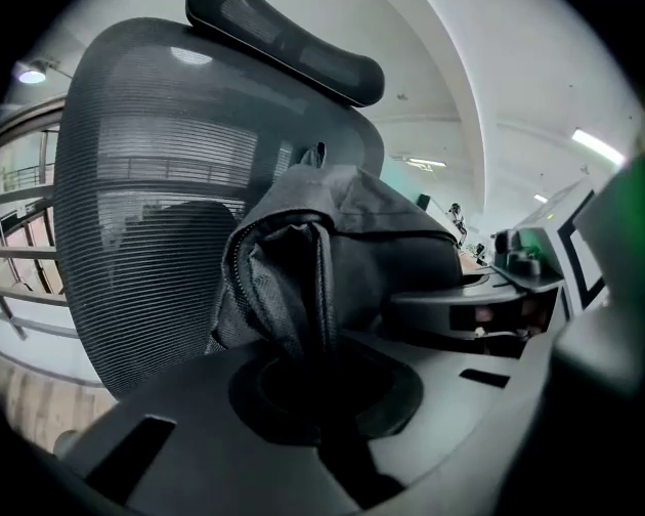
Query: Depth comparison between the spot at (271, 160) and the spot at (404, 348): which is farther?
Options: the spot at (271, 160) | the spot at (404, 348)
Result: the spot at (271, 160)
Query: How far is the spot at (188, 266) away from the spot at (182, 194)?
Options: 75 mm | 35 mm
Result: 75 mm
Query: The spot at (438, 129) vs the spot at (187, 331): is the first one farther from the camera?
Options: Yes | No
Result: Yes
